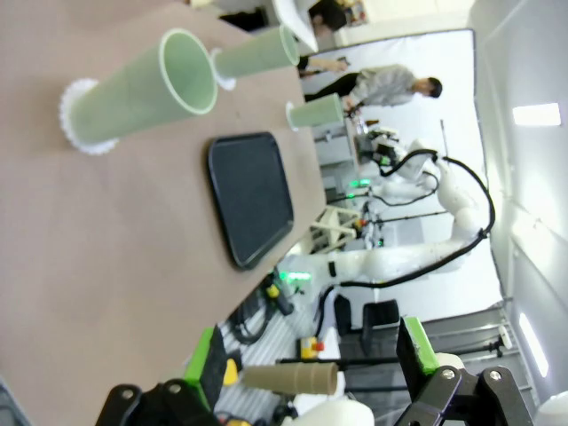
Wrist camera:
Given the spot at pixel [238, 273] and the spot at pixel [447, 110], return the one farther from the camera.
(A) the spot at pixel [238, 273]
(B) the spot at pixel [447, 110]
B
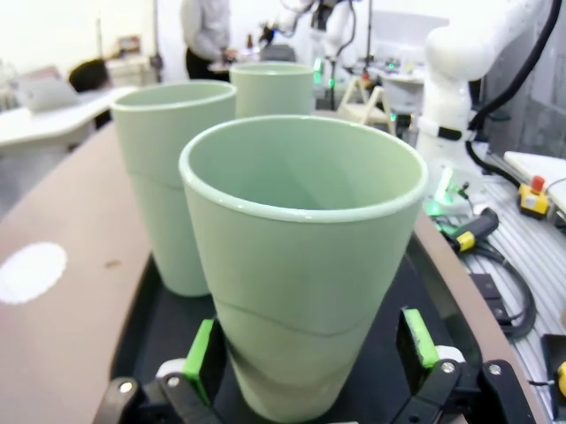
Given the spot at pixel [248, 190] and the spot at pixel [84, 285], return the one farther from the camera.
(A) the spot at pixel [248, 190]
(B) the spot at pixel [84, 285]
B
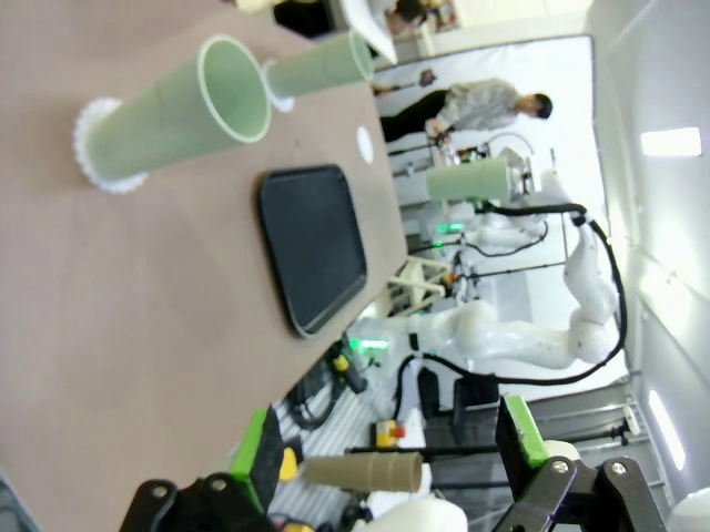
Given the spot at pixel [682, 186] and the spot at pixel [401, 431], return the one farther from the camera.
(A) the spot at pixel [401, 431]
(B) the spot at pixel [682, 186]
B
